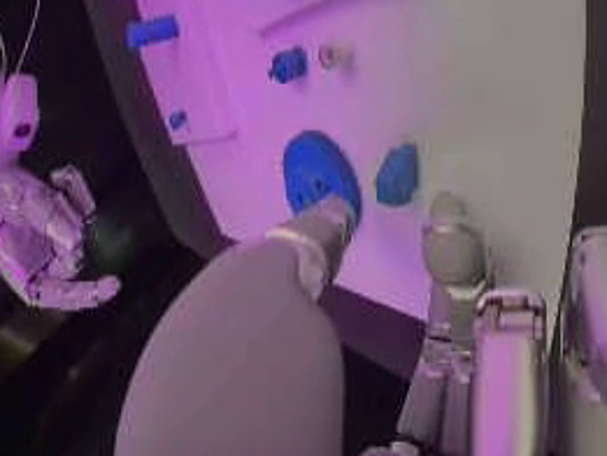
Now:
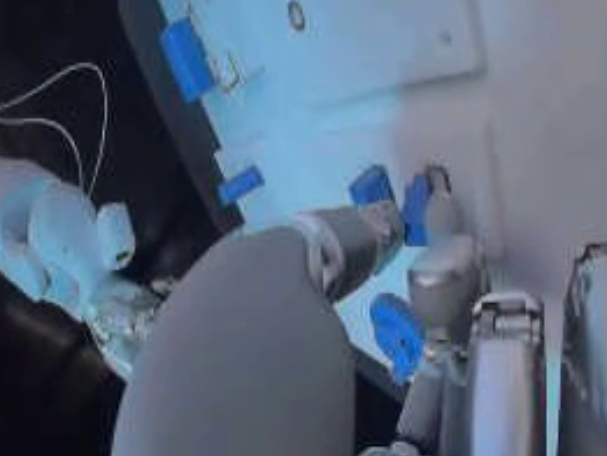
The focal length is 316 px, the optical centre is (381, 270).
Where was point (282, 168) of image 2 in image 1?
[198, 6]
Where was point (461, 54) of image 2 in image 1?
out of view
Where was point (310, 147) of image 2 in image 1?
out of view
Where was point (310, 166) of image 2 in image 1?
out of view
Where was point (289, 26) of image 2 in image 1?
out of view
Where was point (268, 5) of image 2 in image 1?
out of view
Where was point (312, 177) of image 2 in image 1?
out of view
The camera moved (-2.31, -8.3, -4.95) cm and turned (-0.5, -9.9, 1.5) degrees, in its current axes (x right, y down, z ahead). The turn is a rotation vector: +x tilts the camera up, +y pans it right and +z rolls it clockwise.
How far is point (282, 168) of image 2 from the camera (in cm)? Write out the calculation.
Match in image 1: (198, 6)
Lens distortion: too large to triangulate
Depth by eye ~ 24.0 cm
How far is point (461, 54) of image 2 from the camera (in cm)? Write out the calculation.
Match in image 1: out of view, so can't triangulate
Depth by eye ~ 9.7 cm
